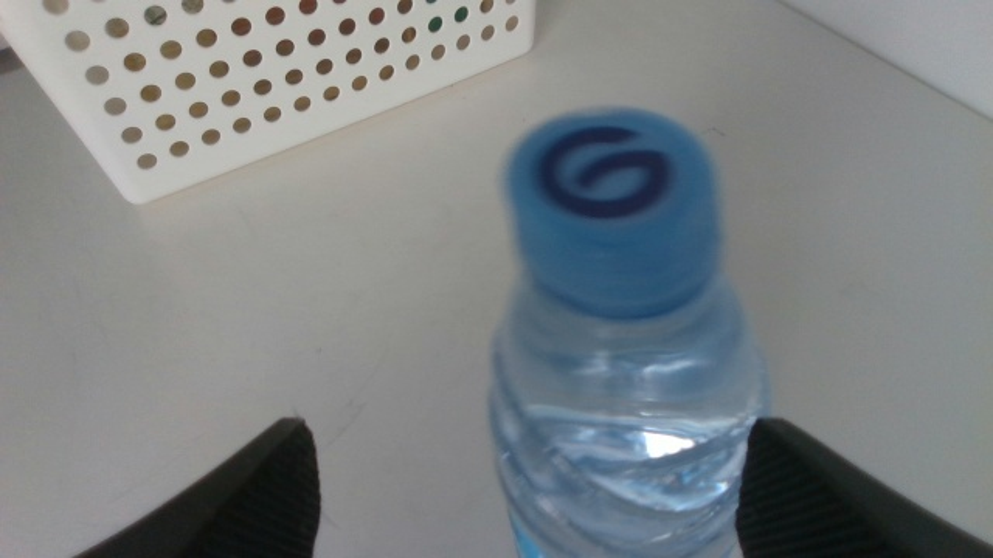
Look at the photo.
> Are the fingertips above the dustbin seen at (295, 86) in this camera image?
no
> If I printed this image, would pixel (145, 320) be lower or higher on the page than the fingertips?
higher
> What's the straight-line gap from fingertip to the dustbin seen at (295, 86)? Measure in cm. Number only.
27.0
